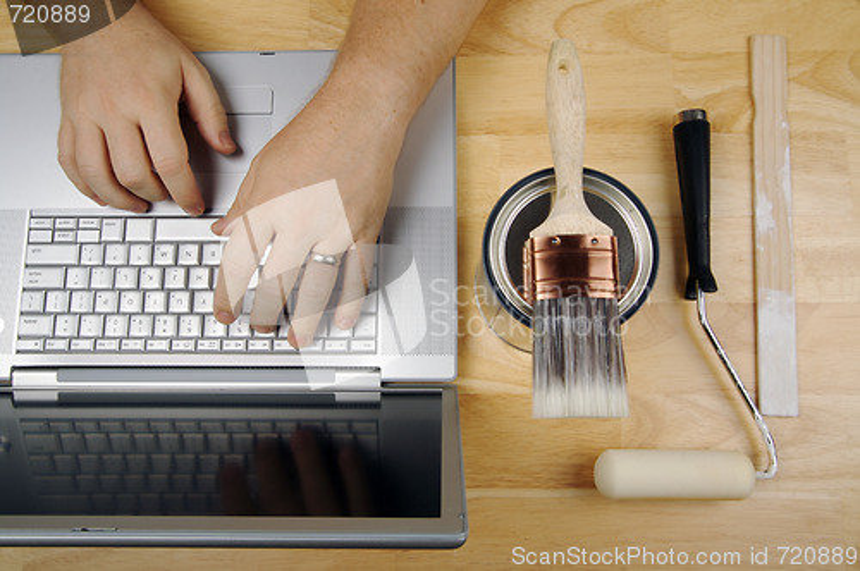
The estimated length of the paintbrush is 25 cm.
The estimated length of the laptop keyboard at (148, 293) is 26 cm.
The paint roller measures 11 cm across.
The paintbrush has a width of 6 cm.
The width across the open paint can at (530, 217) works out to 13 cm.
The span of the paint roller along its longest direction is 28 cm.
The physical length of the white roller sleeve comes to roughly 12 cm.
